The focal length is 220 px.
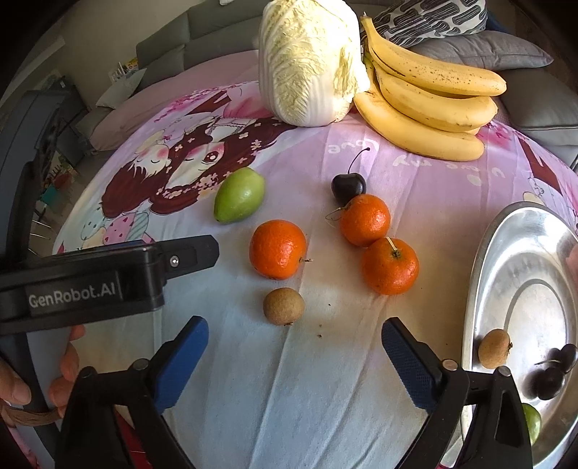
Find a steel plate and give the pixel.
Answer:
(506, 259)

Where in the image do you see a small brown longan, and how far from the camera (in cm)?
(283, 305), 12.8 cm

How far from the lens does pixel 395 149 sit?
7.72 inches

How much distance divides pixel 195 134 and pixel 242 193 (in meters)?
0.198

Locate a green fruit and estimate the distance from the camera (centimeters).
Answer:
(239, 195), 16.9 centimeters

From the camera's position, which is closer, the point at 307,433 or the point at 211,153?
the point at 307,433

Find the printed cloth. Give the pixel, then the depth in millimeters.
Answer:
(325, 397), 112 millimeters

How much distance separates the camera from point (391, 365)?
11.4 centimetres

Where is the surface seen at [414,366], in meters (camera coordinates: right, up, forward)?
(0.049, -0.045, 0.072)

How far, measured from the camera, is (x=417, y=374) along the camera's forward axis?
0.068 m

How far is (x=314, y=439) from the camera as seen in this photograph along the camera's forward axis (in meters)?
0.100

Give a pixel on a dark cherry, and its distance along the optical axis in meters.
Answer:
(348,187), 0.160 meters

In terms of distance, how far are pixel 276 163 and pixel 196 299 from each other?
0.490 feet

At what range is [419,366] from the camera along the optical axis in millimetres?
68

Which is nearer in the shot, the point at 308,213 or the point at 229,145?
the point at 308,213

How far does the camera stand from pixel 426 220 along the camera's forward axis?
153 mm

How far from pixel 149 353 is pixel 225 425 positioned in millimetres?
88

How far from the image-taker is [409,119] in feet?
0.573

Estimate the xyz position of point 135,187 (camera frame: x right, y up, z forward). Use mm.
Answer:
(-234, 99, 258)

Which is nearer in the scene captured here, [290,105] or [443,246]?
[443,246]

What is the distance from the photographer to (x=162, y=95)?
0.633 metres

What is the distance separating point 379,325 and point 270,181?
0.155 metres
